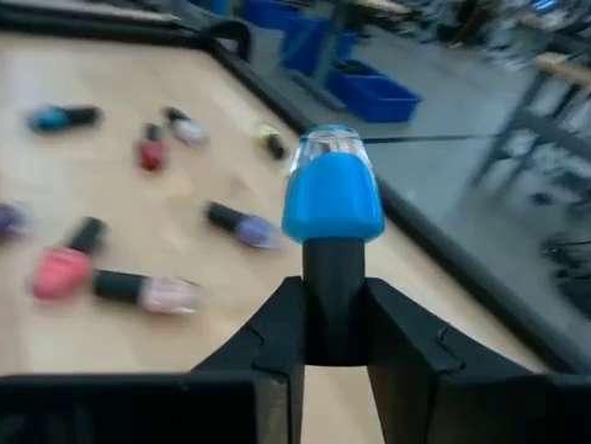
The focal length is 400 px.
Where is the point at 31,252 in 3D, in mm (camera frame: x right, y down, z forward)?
(-166, 19, 247)

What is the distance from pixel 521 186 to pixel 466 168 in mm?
379

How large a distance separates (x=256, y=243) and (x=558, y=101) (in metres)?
2.772

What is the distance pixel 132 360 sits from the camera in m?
0.210

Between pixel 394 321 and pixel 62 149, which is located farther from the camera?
pixel 62 149

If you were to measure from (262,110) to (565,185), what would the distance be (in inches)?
105.78

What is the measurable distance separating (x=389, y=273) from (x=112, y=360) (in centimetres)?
21.1

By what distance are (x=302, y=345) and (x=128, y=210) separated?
0.855 feet

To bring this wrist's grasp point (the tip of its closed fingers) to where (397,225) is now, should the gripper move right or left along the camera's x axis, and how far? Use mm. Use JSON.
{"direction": "right", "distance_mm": 89}

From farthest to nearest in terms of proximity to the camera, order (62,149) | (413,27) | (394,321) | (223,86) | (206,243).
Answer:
1. (413,27)
2. (223,86)
3. (62,149)
4. (206,243)
5. (394,321)

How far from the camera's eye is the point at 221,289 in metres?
0.265

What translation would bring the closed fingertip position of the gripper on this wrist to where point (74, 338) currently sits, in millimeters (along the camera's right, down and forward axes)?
(-128, 43, 101)

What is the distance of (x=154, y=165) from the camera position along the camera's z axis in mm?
347

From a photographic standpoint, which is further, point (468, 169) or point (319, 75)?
point (319, 75)

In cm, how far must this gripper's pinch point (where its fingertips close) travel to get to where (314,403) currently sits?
13.5

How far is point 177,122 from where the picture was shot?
1.338 feet

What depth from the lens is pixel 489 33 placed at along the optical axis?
4.950 meters

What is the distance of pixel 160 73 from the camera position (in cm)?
52.5

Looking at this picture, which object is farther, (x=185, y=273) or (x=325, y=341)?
(x=185, y=273)

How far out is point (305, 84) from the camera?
10.790 ft

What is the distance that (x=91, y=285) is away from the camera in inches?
9.39

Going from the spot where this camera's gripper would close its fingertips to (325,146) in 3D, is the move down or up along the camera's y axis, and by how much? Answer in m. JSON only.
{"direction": "up", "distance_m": 0.038}

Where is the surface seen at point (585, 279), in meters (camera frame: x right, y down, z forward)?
(1.442, 0.286, 1.977)

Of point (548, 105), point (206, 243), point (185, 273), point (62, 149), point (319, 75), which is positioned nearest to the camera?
point (185, 273)

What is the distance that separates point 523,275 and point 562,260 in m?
0.349

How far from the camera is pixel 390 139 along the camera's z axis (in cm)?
281.4

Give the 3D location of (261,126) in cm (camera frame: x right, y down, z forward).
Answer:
(-3.9, -10.9, 45.6)
